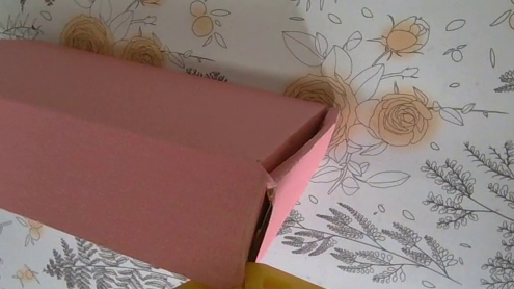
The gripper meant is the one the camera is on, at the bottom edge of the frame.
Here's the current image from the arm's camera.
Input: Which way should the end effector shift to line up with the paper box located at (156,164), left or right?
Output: left
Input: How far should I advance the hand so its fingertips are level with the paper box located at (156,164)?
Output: 0.7 cm
